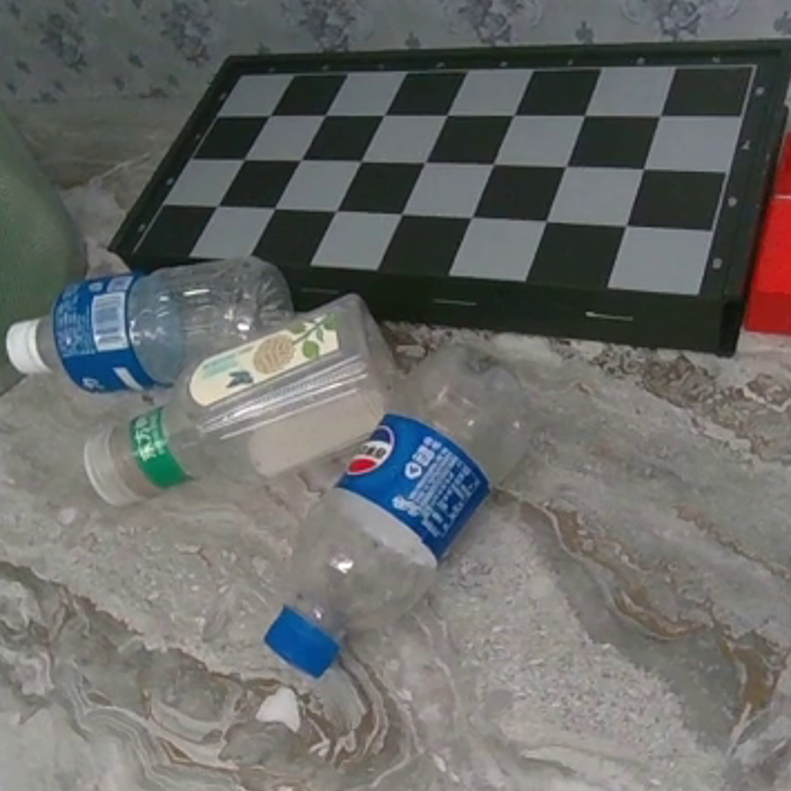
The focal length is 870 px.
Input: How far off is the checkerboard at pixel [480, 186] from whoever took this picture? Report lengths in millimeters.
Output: 461 millimeters
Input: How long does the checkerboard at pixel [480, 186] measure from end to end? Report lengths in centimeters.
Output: 35.3 centimeters
